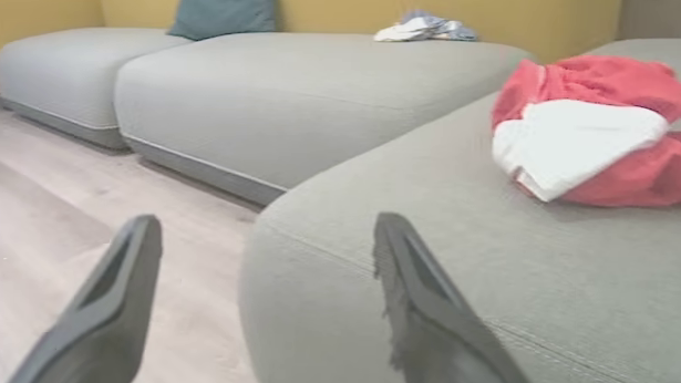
**How far does pixel (50, 298) lie from the point of view of this shot?
[A] 0.523 meters
[B] 0.259 meters
[C] 1.055 meters**
[C] 1.055 meters

**Order pixel (53, 126) and pixel (600, 173) by distance to the camera: which is closest?
[A] pixel (600, 173)
[B] pixel (53, 126)**
[A] pixel (600, 173)

**Pixel (214, 296) — depth?
[A] 1.045 meters
[B] 0.321 meters
[C] 0.580 meters**
[A] 1.045 meters

